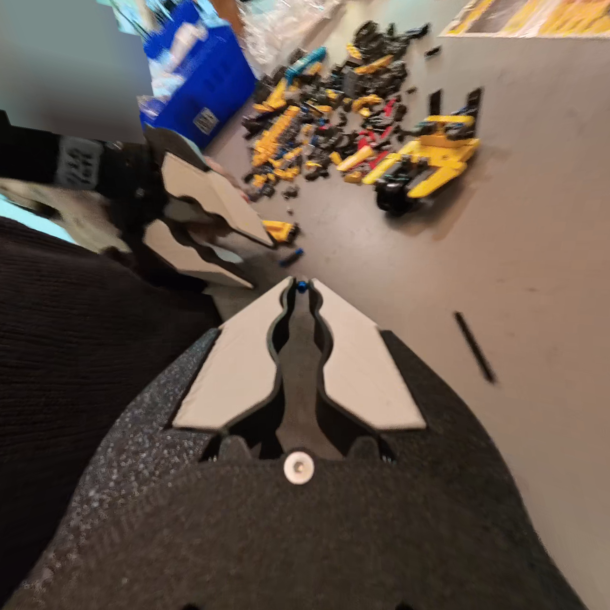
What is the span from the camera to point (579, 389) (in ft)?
0.433

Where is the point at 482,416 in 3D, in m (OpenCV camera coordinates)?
(0.102, 0.064, 0.148)

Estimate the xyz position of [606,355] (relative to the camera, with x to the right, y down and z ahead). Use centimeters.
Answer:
(15.5, 2.6, 13.1)

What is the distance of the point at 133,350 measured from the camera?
0.716 feet

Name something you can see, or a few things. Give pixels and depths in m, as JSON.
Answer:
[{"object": "vehicle", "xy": [429, 158], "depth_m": 0.204}, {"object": "black axle", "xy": [473, 346], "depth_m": 0.159}]

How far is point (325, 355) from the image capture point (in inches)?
3.94

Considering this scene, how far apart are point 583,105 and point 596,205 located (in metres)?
0.088

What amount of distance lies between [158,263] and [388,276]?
18.1 centimetres

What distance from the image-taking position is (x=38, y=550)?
132 millimetres

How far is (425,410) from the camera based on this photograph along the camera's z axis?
0.068 metres

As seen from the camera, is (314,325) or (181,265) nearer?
(181,265)

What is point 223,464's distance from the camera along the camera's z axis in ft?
0.171

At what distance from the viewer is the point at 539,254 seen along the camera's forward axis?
0.163 meters

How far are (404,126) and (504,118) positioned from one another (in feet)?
0.297

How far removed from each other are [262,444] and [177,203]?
8.28 inches

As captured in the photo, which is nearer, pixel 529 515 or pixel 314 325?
pixel 529 515

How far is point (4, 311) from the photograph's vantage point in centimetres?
18.1

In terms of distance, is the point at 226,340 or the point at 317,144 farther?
the point at 317,144
